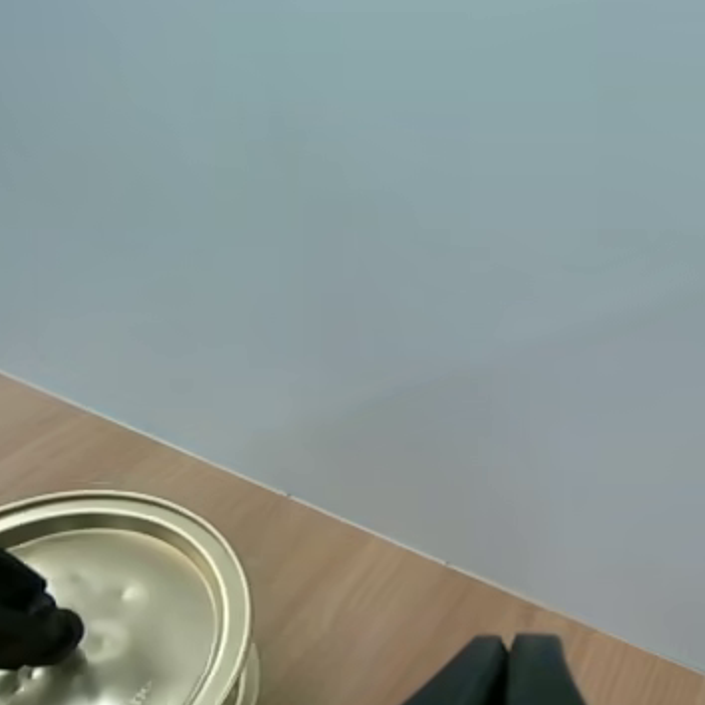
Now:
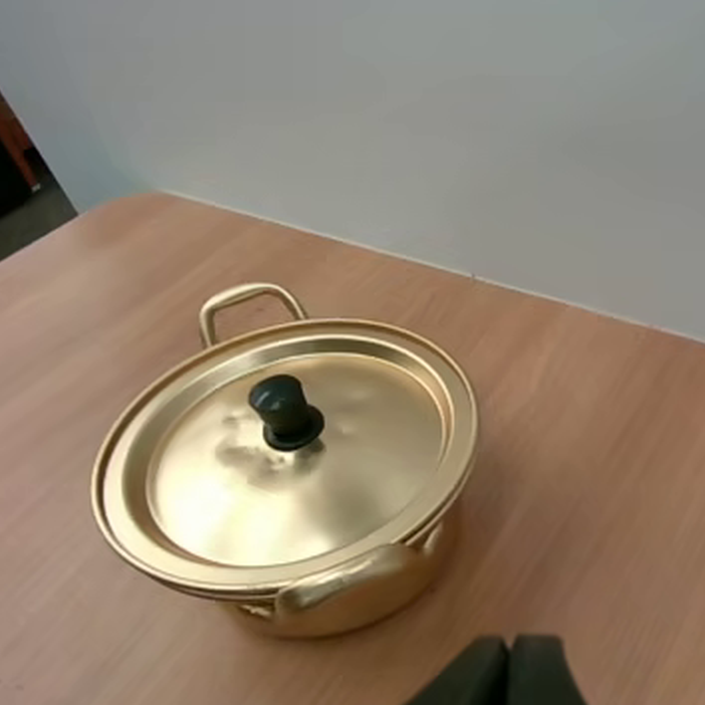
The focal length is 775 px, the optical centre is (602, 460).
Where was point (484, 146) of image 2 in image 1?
[305, 402]
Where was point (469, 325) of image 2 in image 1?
[277, 548]
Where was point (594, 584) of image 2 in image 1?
out of view
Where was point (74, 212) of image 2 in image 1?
out of view
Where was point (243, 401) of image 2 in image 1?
hidden
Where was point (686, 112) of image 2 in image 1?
[477, 416]
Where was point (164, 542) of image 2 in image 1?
out of view
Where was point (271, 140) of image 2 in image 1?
[104, 352]
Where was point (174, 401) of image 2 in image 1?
out of view
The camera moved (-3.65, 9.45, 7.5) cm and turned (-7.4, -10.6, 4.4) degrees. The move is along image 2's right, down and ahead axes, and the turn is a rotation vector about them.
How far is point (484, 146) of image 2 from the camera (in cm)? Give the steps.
Match in image 1: (305, 402)
Lens distortion: small
Corrected for the turn = (305, 402) rotated by (7.4, 10.6, -4.4) degrees = (450, 322)
Disparity in y = 322 - 146 = 176 px
Pixels from centre = 322 - 460 = -138 px
Depth = (focal length * move down - pixels from centre * move ahead) / disparity = (775 * 9.45 - (-138) * 7.5) / 176 = (7323.75 - (-1035)) / 176 = 8358.75 / 176 = 47.5 cm
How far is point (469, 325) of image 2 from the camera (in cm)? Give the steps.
Match in image 1: (277, 548)
Lens distortion: small
Corrected for the turn = (277, 548) rotated by (7.4, 10.6, -4.4) degrees = (440, 463)
Disparity in y = 463 - 325 = 138 px
Pixels from centre = 463 - 460 = 3 px
Depth = (focal length * move down - pixels from centre * move ahead) / disparity = (775 * 9.45 - 3 * 7.5) / 138 = (7323.75 - 22.5) / 138 = 7301.25 / 138 = 52.9 cm
